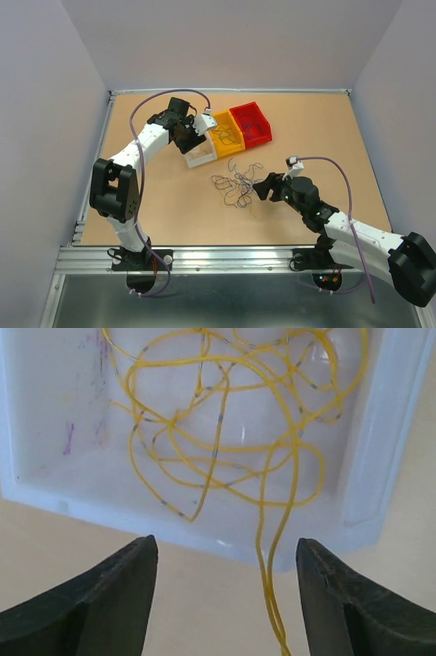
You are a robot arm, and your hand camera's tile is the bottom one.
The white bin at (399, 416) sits 7 in from the camera.
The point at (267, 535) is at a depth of 7 in.
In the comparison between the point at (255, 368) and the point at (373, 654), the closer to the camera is the point at (373, 654).
